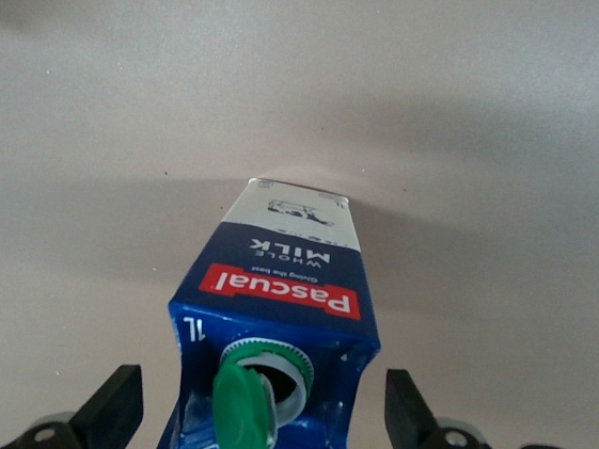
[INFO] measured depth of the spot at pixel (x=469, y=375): 36 centimeters
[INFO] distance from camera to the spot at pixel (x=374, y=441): 38 centimeters
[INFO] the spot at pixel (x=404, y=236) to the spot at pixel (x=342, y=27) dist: 15 centimeters
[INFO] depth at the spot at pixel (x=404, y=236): 32 centimeters
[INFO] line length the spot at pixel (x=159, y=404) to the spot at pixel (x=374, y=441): 20 centimeters
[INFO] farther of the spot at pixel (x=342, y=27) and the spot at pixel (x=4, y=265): the spot at pixel (x=4, y=265)
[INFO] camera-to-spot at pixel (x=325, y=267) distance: 17 centimeters
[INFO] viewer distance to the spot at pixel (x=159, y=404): 38 centimeters
